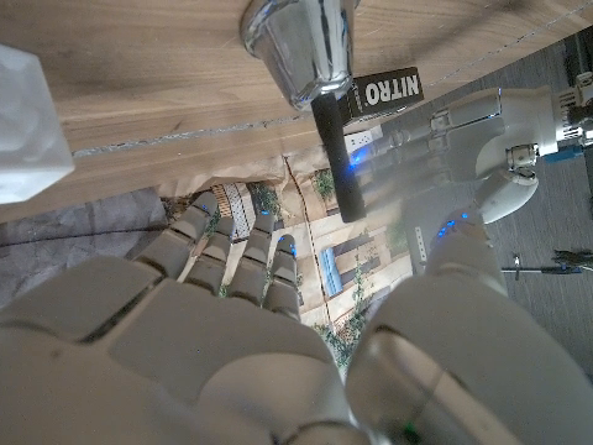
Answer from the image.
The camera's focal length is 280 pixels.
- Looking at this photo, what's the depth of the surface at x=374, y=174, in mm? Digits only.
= 384
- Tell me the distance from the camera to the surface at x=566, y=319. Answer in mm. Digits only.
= 1614
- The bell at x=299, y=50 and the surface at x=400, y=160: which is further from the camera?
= surface at x=400, y=160
